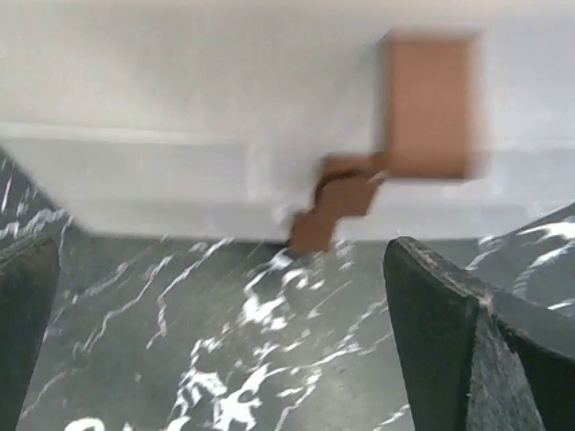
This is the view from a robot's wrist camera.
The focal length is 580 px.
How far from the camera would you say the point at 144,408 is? 30.4 centimetres.
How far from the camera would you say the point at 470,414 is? 9.9 centimetres.
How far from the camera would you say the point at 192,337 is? 31.5 centimetres.
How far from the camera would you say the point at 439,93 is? 12.8 centimetres.
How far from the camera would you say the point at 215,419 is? 30.7 centimetres.
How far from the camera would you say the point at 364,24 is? 12.7 centimetres.
